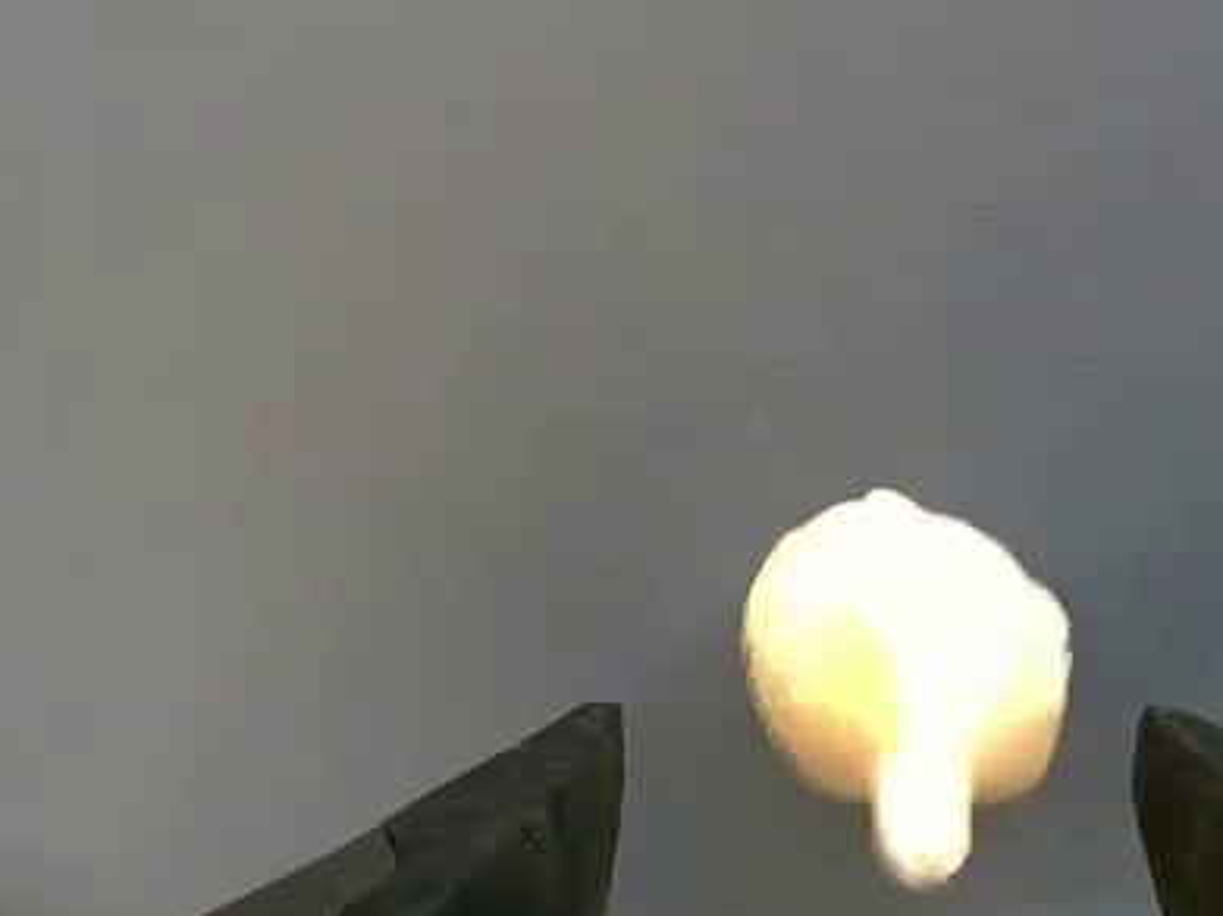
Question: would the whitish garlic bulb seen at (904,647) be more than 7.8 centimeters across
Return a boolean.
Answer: false

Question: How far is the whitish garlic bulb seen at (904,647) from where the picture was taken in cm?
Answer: 9.7 centimeters

